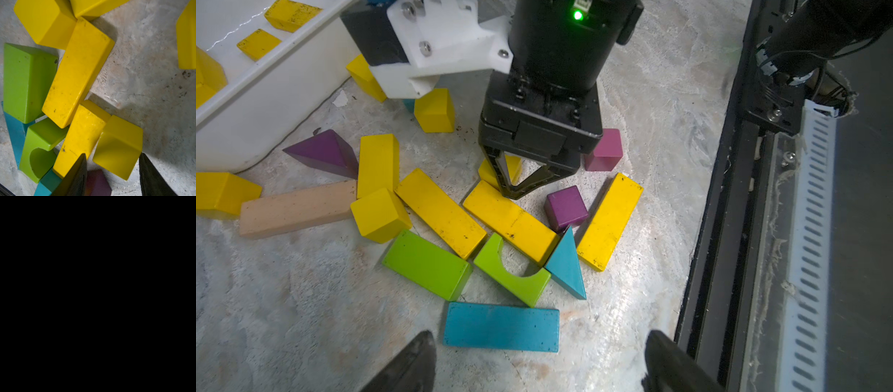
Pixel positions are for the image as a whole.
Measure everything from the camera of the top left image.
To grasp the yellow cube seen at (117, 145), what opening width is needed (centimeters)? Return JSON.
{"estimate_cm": 3.0}
